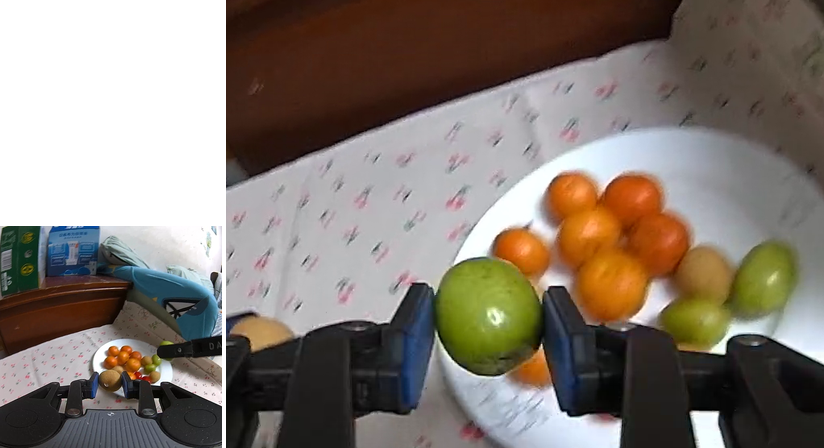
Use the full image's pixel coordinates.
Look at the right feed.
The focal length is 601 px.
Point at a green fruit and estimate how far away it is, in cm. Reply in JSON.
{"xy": [489, 315], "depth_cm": 13.2}
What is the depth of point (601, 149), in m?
0.358
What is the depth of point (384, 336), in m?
0.105
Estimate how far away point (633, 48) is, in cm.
42.2
